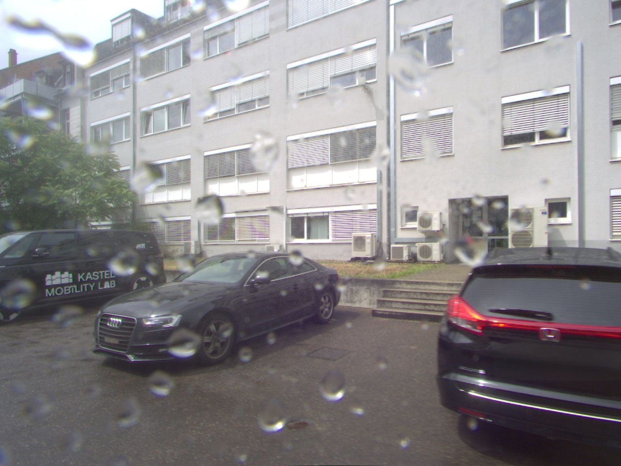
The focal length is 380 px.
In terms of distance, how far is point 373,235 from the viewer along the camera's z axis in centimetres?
1407

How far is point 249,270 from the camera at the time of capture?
19.3ft

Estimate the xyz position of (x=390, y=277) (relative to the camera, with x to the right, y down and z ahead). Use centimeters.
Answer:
(186, 99, 873)

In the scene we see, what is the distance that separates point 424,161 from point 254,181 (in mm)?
8138

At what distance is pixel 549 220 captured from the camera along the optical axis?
1115cm

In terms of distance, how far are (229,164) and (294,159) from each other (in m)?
3.85

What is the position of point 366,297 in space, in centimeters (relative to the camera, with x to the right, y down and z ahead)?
(128, 141, 861)

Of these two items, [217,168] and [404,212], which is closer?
[404,212]

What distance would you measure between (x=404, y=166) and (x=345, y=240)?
3657 mm

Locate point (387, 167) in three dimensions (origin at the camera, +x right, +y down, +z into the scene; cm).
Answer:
(290, -238, 1421)

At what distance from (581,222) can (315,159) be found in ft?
32.3

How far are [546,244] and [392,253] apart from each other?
4.86 metres

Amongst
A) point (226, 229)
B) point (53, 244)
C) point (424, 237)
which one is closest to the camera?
point (53, 244)

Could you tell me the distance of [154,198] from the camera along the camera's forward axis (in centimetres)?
2227

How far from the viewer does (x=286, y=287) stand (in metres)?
6.28

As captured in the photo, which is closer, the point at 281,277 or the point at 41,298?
the point at 281,277

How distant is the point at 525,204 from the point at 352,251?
6230mm

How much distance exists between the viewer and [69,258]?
9054mm

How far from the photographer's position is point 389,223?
1407 cm

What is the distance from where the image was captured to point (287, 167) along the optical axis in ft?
55.4

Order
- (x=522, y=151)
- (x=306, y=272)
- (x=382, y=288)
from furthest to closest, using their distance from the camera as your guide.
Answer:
(x=522, y=151)
(x=382, y=288)
(x=306, y=272)

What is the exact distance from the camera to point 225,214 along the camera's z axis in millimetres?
18937

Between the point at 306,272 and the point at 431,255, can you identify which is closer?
the point at 306,272
